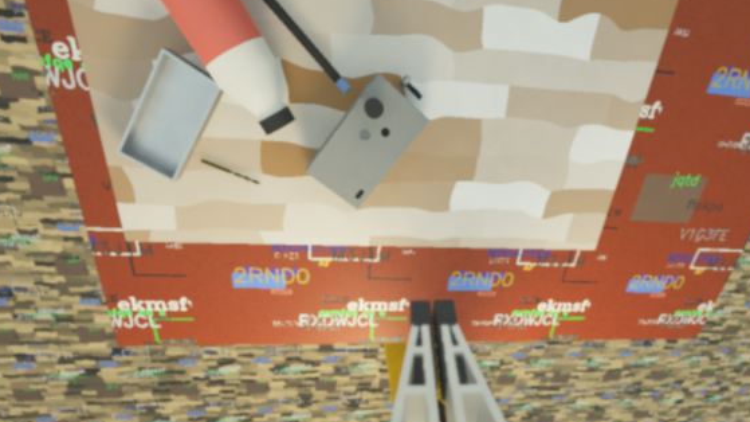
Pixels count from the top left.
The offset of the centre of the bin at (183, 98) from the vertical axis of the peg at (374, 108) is 18.1 cm.
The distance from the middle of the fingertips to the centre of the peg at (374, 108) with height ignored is 4.1 cm.
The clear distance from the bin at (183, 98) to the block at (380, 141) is 9.5 cm.
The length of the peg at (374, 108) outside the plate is 1.3 cm.
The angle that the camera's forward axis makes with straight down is 20 deg.
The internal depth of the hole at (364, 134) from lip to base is 0.5 cm.
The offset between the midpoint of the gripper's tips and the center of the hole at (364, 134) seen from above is 1.9 cm.
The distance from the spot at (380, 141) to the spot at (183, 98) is 18.2 cm.
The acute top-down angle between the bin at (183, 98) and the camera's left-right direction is 56 deg.
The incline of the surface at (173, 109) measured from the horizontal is 0 deg.
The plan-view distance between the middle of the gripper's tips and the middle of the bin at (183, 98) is 18.3 cm.
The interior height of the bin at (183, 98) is 1.5 cm.
